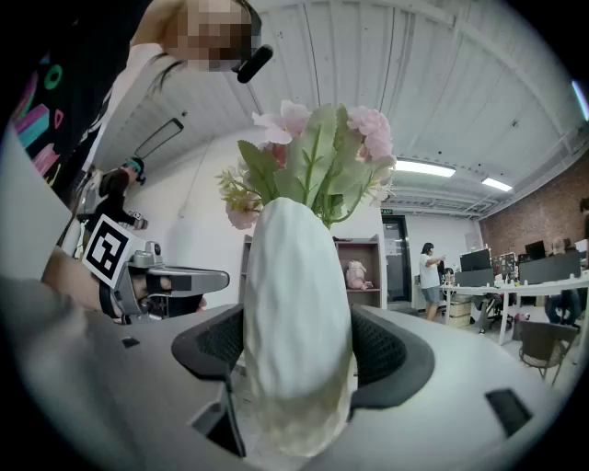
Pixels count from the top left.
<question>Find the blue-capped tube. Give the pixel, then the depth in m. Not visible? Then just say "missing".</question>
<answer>missing</answer>
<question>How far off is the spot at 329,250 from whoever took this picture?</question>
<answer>0.094 m</answer>
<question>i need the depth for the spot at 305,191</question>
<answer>0.104 m</answer>
